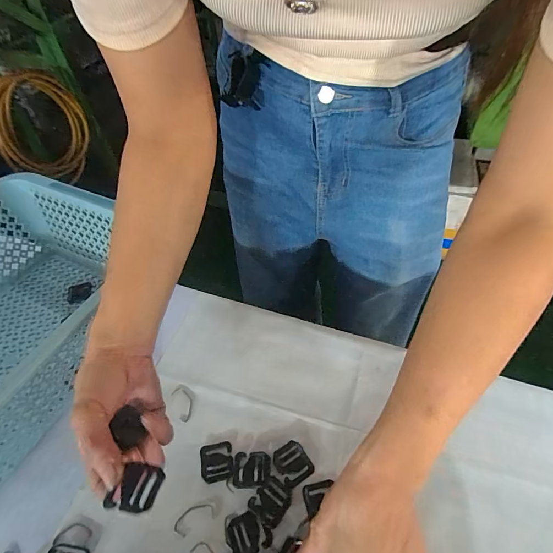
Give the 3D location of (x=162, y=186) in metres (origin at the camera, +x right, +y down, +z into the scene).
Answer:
(-0.102, -0.080, 0.306)

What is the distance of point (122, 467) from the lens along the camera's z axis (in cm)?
22.8

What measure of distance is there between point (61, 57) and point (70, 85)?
0.098 m

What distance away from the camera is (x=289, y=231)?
1.743 feet

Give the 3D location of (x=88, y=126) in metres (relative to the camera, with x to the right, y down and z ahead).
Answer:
(-0.814, -0.646, 1.483)

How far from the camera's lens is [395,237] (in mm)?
462

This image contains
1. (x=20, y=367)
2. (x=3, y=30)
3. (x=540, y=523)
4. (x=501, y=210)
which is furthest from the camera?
(x=3, y=30)

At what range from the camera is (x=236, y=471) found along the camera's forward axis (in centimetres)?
32.4

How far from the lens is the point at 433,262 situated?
51.5cm

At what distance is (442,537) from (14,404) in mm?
445

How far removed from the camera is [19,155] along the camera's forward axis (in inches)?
51.15

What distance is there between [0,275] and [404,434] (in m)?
0.558

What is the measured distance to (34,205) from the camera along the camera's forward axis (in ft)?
1.598

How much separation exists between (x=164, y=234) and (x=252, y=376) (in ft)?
0.608

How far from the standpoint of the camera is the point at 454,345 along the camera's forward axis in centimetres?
23.5

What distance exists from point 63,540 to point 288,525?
19.7 cm

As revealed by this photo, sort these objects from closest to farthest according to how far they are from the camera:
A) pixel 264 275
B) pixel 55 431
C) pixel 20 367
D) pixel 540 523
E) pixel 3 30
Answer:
1. pixel 540 523
2. pixel 55 431
3. pixel 20 367
4. pixel 264 275
5. pixel 3 30

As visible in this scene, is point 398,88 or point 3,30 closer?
point 398,88

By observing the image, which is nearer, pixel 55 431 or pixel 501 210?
pixel 501 210

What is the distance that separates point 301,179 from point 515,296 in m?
0.298

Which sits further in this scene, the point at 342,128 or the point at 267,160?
the point at 267,160

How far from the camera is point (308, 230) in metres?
0.513

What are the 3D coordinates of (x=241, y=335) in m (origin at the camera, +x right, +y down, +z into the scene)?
(-0.044, 0.073, 0.425)
